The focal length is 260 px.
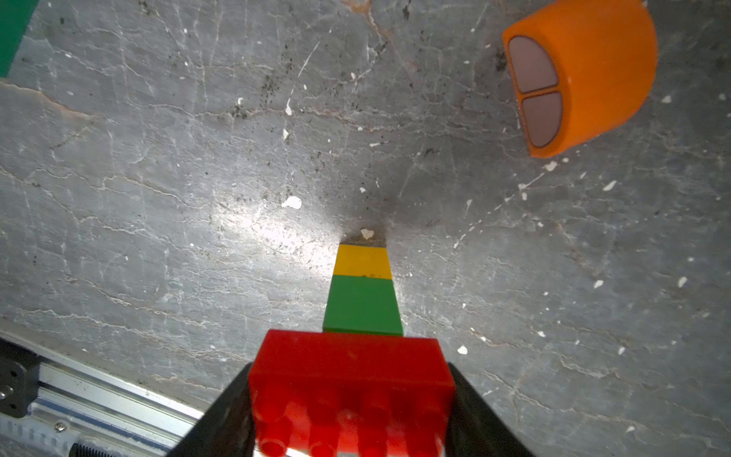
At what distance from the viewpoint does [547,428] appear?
0.21m

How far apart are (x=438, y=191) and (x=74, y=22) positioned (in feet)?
0.73

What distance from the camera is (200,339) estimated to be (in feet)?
0.67

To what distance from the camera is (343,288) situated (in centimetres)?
12.4

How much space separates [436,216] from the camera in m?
0.16

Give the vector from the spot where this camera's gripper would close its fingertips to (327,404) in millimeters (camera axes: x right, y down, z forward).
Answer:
(-8, -2, -19)

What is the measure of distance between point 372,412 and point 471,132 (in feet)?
0.45

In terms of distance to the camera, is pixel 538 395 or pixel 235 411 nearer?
pixel 235 411

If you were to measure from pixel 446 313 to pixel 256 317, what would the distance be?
0.14 meters

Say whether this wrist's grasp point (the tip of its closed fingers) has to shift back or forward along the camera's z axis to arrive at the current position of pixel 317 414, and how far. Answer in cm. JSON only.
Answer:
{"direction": "back", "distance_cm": 1.9}

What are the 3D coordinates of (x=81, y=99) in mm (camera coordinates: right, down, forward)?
(-161, -72, 152)

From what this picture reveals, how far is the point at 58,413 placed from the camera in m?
0.23

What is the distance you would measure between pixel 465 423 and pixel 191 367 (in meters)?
0.22

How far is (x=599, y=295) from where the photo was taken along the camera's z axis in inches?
6.81

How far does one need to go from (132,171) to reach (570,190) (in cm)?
27.1

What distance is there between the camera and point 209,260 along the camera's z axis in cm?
18.1

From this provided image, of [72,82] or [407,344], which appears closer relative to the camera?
[407,344]

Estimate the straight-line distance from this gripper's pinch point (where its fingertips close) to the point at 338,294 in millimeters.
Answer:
34

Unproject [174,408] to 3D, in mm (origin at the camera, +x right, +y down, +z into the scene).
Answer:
(-159, 151, 230)

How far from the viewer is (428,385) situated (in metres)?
0.08

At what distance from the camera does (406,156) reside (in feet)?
0.50

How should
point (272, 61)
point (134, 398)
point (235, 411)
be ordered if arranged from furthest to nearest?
1. point (134, 398)
2. point (272, 61)
3. point (235, 411)

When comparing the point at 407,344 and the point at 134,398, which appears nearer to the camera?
the point at 407,344

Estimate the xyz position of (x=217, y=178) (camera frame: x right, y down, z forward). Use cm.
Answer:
(-8.5, -3.0, 16.2)

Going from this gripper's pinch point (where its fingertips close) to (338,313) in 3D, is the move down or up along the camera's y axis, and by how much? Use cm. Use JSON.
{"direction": "up", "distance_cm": 1.7}

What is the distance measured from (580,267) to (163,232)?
0.919 ft

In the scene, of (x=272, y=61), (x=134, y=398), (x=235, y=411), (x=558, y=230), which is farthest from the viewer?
(x=134, y=398)
